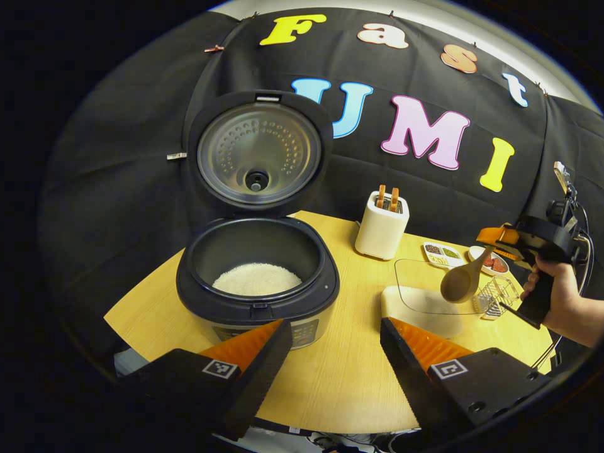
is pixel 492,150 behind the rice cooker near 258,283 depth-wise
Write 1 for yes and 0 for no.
1
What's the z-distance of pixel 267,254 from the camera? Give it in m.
~0.390 m
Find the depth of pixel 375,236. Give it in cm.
~50.9 cm
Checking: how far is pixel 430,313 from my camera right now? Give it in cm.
~30.8 cm
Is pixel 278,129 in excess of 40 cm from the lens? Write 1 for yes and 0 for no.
0
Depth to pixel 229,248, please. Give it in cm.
~34.9 cm
